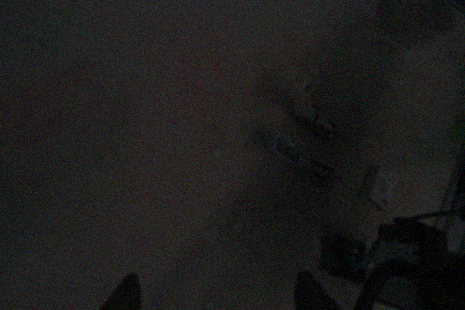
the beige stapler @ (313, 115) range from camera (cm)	38.0
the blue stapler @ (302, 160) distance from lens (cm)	36.7
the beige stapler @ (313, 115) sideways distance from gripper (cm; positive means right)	14.5
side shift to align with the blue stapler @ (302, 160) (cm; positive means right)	12.3
